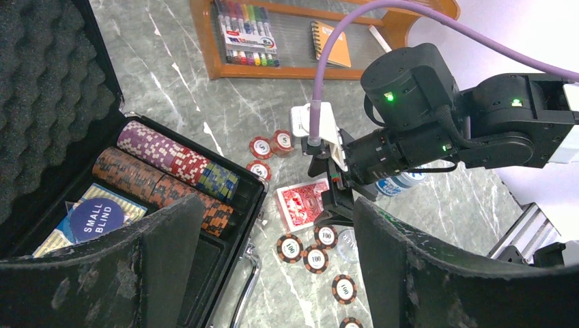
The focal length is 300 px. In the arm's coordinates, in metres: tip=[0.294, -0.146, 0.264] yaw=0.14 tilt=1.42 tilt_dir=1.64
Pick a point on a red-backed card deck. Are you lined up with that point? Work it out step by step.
Red-backed card deck: pixel (298, 197)
Spot straight below the gripper: (203, 274)
Offset right in the picture: about 0.120 m
Offset up in the picture: about 0.116 m
Picture right, in the arm's axes = (cos(yaw), sin(yaw)) = (cos(0.14), sin(0.14)) = (0.990, 0.140)
Picture up, in the arm's axes = (-sin(yaw), cos(yaw)) = (-0.140, 0.990)
Move = offset right * picture right + offset up * picture up = 0.120 * (0.990, 0.140) + 0.116 * (-0.140, 0.990) = (0.103, 0.132) m
Target = tip + move = (0.294, -0.146) + (0.103, 0.132) = (0.397, -0.014) m
Length of the move = sqrt(0.103^2 + 0.132^2) = 0.167 m
Lined up (within 0.02 m)? 0.167 >= 0.02, so no
